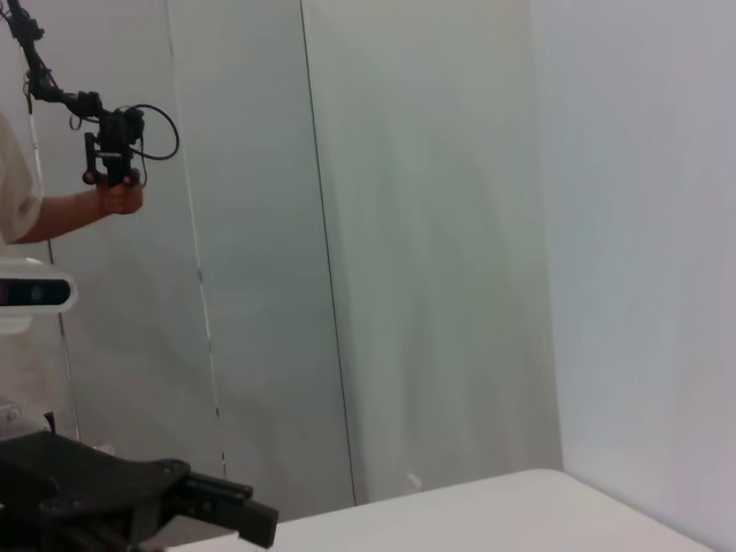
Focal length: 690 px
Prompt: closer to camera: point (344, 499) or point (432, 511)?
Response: point (432, 511)

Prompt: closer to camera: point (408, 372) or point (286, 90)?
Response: point (408, 372)

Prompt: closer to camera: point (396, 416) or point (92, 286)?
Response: point (396, 416)

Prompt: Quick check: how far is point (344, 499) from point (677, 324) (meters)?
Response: about 1.22 m

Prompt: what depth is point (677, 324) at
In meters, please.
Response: about 0.61 m

